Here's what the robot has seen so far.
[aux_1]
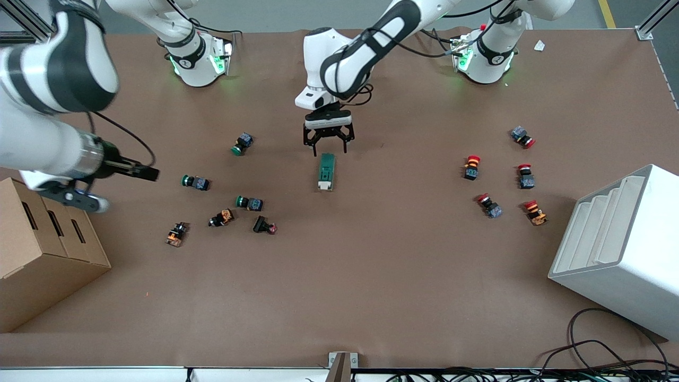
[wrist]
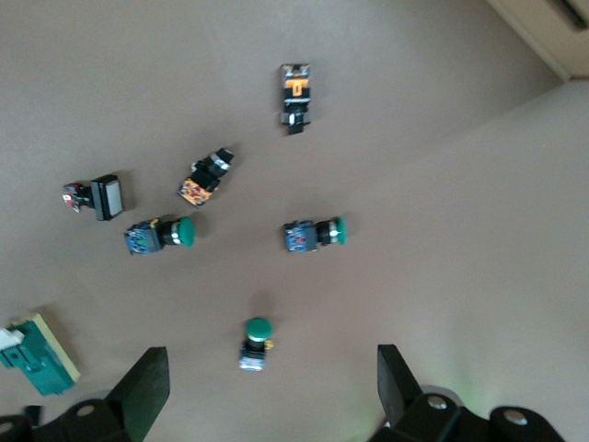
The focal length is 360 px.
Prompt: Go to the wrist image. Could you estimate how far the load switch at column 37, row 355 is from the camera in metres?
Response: 0.48 m

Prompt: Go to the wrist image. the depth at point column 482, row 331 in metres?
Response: 0.58 m

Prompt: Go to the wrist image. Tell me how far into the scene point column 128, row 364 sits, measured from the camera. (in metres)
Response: 0.54 m

